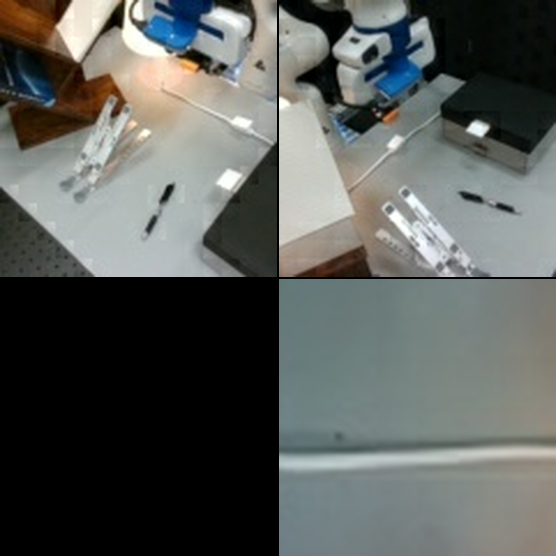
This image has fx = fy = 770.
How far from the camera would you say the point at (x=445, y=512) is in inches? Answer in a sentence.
The camera sees the point at (x=445, y=512) at a depth of 14.2 in.

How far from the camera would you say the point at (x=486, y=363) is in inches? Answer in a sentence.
The camera sees the point at (x=486, y=363) at a depth of 13.2 in.

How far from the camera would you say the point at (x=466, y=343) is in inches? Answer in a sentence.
The camera sees the point at (x=466, y=343) at a depth of 13.0 in.

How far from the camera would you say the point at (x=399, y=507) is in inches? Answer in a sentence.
The camera sees the point at (x=399, y=507) at a depth of 14.2 in.

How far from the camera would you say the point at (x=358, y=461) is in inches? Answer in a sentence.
The camera sees the point at (x=358, y=461) at a depth of 13.5 in.

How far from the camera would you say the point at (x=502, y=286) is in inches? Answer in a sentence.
The camera sees the point at (x=502, y=286) at a depth of 12.7 in.

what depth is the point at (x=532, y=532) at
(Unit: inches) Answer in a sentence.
The z-distance from the camera to the point at (x=532, y=532) is 14.4 in.

